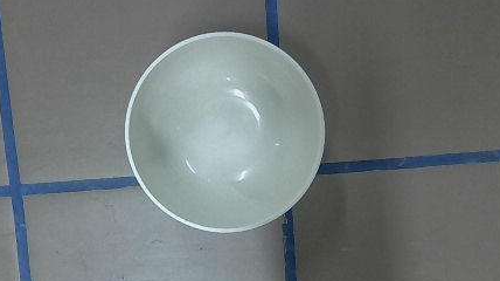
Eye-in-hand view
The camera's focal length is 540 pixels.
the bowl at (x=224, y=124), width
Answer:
About 15.0 centimetres.
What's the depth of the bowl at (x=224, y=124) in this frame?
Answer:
I'd say 47.6 centimetres.
